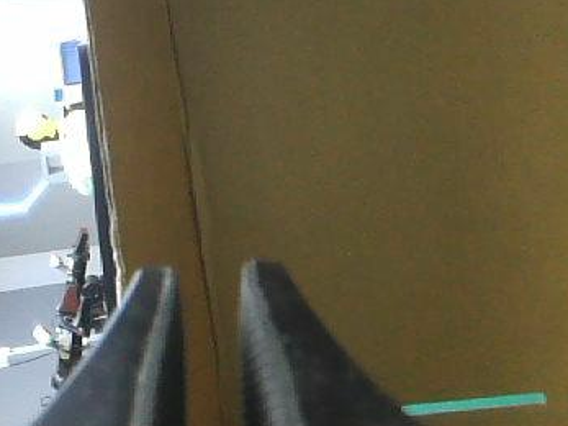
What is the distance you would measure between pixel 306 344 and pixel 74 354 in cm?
210.7

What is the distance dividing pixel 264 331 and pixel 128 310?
1.7 cm

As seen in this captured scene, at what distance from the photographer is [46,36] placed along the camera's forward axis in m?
5.092

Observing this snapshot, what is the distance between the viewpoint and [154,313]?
0.328ft

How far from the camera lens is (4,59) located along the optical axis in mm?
5083

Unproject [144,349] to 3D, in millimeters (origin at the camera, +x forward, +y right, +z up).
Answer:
(92, -16, -15)

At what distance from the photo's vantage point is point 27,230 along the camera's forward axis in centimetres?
534.7

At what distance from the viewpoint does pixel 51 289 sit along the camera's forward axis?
5.481m

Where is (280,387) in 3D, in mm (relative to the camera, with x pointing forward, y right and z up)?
(87, -1, -18)

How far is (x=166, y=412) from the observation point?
92mm

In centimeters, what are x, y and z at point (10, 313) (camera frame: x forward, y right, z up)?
(513.7, -173.8, -64.4)

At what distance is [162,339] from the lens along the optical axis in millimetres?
95

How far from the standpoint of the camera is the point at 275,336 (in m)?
0.096

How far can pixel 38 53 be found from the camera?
16.753 feet
